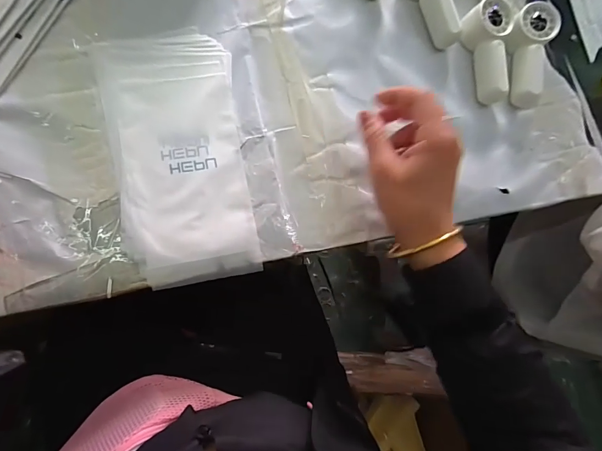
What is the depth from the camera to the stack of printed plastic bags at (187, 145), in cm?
36.2
